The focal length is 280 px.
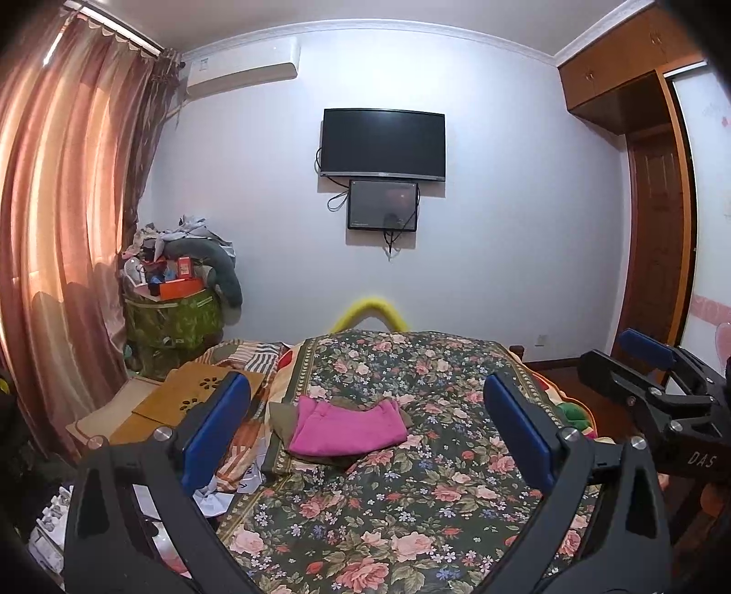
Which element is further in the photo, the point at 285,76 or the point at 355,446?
the point at 285,76

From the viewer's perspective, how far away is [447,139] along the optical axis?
150.6 centimetres

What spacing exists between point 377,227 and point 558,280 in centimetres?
137.6

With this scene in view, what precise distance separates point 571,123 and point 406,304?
193.8 cm

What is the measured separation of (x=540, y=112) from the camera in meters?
1.421

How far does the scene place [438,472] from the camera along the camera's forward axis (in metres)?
0.435

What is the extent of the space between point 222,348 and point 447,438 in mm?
977

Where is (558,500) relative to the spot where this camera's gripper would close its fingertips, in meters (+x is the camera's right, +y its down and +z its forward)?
(0.048, 0.016, -0.088)

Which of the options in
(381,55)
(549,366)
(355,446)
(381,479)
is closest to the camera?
(381,479)

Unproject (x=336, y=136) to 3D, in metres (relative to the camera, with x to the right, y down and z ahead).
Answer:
(-0.177, -0.927, 1.449)

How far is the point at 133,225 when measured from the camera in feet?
4.630

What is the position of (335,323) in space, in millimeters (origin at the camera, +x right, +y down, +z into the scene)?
(-197, 175, 1771)

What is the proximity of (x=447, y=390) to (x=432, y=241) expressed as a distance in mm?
1106

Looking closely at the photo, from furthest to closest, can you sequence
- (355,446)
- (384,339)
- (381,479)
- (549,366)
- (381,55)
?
(549,366)
(381,55)
(384,339)
(355,446)
(381,479)

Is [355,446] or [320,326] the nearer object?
[355,446]

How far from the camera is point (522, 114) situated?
1436 mm

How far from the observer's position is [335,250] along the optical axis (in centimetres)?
167.3

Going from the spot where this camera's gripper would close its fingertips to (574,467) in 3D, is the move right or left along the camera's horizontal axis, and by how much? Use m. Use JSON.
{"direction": "right", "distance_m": 0.059}

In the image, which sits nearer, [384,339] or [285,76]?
[384,339]

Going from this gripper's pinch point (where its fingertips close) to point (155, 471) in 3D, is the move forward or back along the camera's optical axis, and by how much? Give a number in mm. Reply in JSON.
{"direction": "back", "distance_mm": 80}

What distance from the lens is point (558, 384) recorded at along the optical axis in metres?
1.665

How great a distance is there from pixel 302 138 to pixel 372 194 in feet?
1.934

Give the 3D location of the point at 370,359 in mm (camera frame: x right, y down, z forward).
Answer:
(13, 208, 910)

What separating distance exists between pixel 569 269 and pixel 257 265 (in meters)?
2.193

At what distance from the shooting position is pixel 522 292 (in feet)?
5.672

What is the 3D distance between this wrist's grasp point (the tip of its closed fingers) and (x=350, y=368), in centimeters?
76.4

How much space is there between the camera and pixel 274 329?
1780 mm
